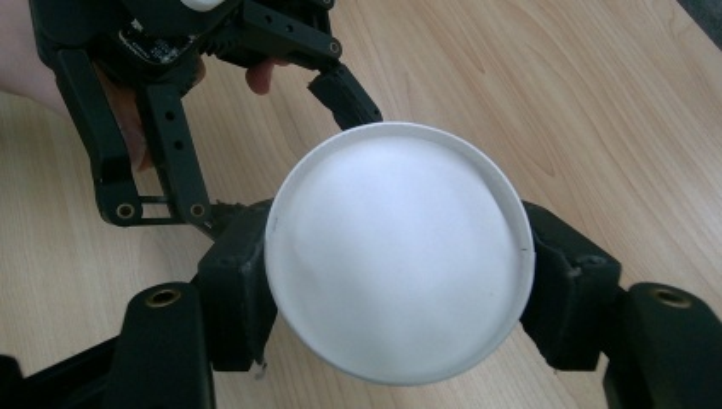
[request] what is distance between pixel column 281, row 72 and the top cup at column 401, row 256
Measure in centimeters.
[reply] 25.8 centimeters
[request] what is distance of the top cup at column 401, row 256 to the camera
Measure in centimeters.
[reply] 7.8 centimeters
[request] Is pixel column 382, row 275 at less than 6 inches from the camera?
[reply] yes
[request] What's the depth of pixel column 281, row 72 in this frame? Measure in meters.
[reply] 0.297 meters
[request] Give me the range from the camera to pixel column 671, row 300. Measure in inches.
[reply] 2.6 inches
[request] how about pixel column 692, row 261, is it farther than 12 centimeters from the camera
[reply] yes
